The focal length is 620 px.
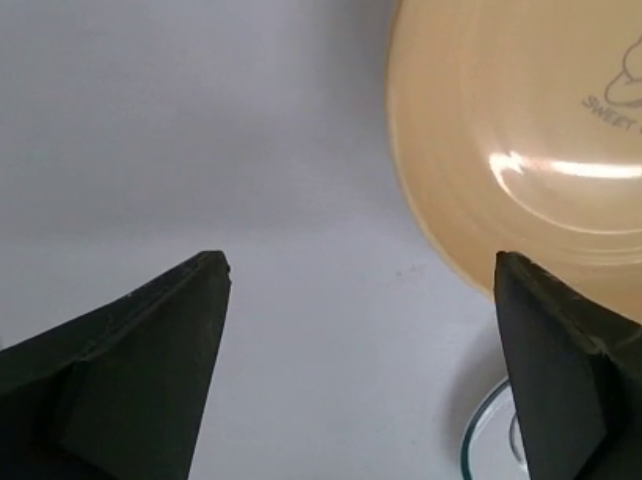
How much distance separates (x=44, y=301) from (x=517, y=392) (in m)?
0.245

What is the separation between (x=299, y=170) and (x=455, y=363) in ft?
0.442

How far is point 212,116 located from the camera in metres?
0.238

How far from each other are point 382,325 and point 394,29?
0.160 m

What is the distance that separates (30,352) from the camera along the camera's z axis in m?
0.093

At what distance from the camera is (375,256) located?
0.274m

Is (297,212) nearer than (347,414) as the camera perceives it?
Yes

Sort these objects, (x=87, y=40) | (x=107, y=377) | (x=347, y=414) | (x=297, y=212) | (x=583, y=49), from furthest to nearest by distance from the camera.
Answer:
(x=347, y=414) > (x=297, y=212) > (x=87, y=40) > (x=583, y=49) > (x=107, y=377)

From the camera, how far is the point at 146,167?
254 millimetres

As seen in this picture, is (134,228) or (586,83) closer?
(586,83)

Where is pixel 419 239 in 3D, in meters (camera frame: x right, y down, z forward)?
(0.043, 0.000, 0.267)

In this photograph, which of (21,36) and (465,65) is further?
(21,36)

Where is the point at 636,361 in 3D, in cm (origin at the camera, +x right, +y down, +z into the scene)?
(4.1, 1.6, 7.7)

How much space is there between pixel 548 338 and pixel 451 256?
0.402 ft

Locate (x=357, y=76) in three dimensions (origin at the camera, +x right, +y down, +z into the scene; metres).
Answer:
(0.013, -0.061, 0.223)

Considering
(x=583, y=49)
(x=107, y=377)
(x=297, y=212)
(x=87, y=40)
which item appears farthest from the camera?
(x=297, y=212)

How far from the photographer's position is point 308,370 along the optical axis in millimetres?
322

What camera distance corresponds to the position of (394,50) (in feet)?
0.593

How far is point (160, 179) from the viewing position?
0.257 meters

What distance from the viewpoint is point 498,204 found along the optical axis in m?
0.234

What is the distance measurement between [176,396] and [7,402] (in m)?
0.051

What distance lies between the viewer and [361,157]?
0.244 m

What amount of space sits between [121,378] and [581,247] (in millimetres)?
202
